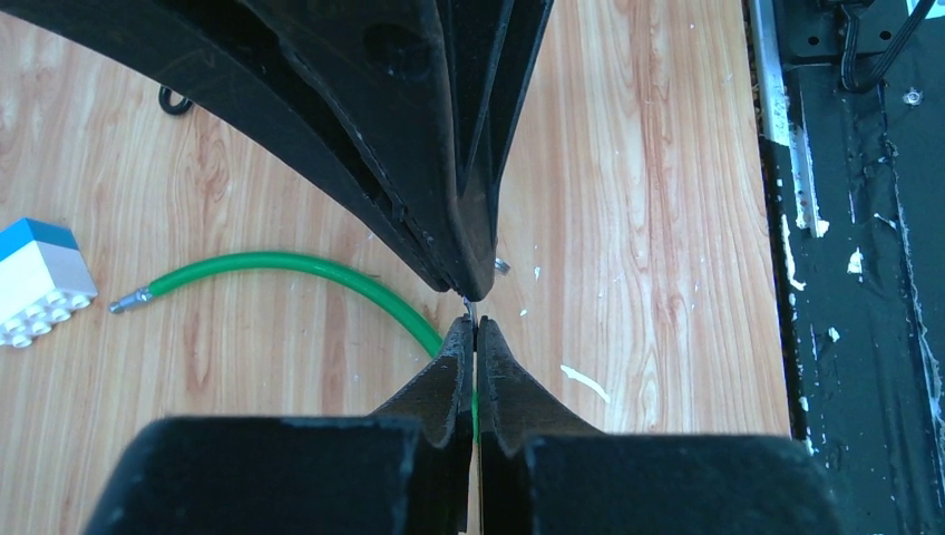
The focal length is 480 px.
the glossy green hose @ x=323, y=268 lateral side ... left
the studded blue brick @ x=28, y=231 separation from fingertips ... 34.1 cm
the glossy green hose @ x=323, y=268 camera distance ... 30.5 cm
